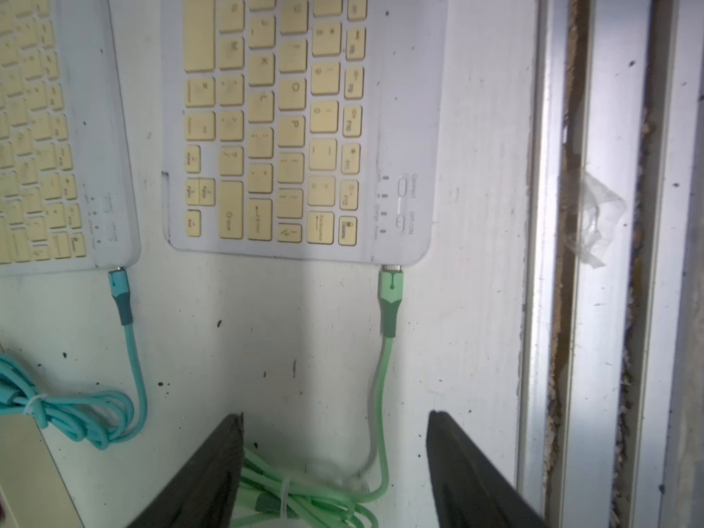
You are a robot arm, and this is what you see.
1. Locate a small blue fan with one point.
This photo doesn't show any small blue fan.
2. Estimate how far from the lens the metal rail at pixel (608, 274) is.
14 cm
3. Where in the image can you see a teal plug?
(121, 292)
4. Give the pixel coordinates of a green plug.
(391, 292)
